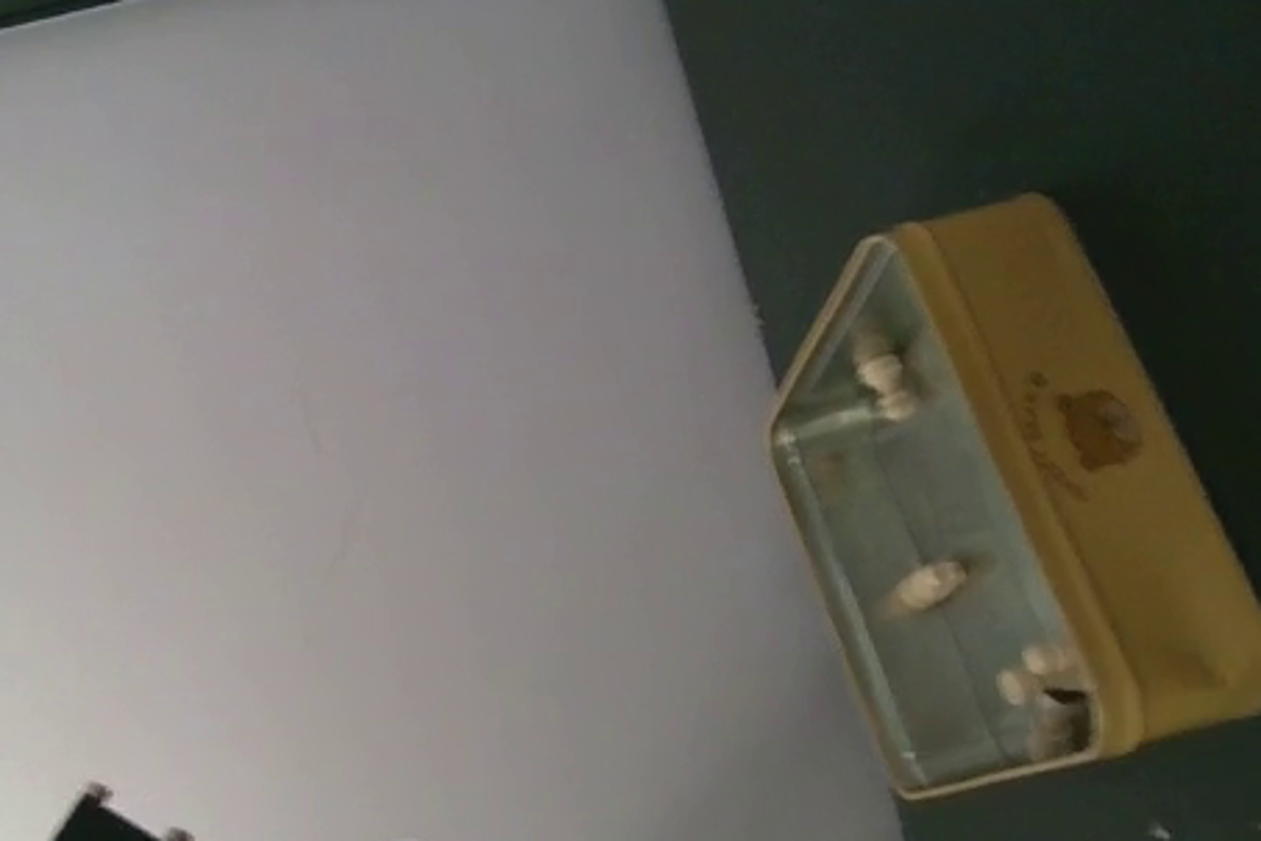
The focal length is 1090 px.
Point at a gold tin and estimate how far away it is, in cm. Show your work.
Position in the image: (1022, 449)
Endpoints: (903, 226), (1100, 756)
Size in the image = √((1100 − 903)² + (756 − 226)²) = 565 px
Real size ≈ 17.2 cm
Distance = focal length × real size / size in the image = 1090 × 17.2 / 565 = 33.2 cm
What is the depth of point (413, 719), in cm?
70.3
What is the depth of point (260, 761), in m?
0.70
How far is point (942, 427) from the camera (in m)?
0.45
